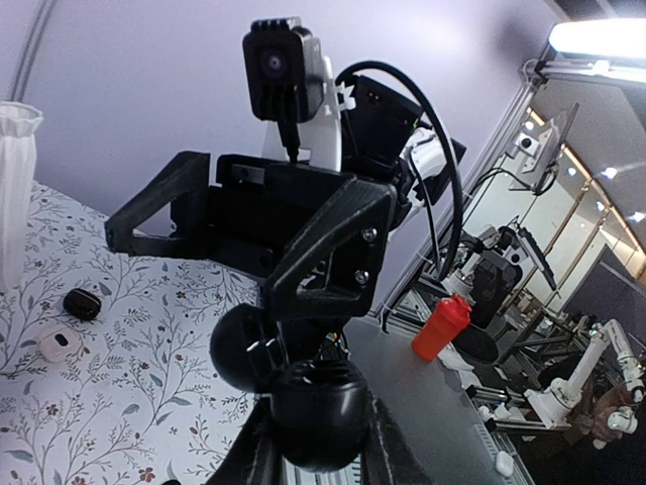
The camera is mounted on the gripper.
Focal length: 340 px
Depth to pixel (178, 101), please. Give it in inches. Answer in JSON.
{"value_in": 23.6}
Identify the one closer to the camera: pixel (549, 321) or pixel (419, 81). Answer in JSON.
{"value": "pixel (419, 81)"}
If you measured straight from pixel (549, 321) to pixel (419, 81) with a ruler, what would you get? Give it in inches. Answer in JSON.
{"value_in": 144.4}
How far is pixel (427, 333) from where the picture was taken? Give it in inches. Answer in JSON.
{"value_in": 30.8}
Estimate how far pixel (427, 333) lies from pixel (374, 376) in the physical scene. Give it in inches. Answer in JSON.
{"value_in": 8.5}
As seen in the photo, which lies farther from the camera: pixel (374, 376) or pixel (180, 203)? Answer in JSON.
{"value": "pixel (374, 376)"}
How far does the camera sit from pixel (281, 237)? Give it in inches. Answer in JSON.
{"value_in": 7.7}
